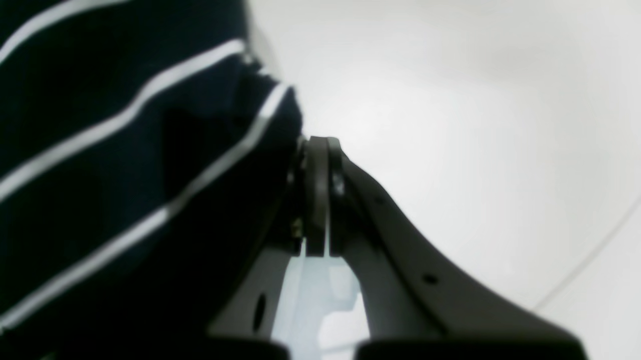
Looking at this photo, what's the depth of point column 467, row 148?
13.1 cm.
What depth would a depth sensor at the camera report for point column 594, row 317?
14.6 cm.
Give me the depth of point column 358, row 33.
12.5 cm.
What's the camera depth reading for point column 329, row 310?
13.8 cm.
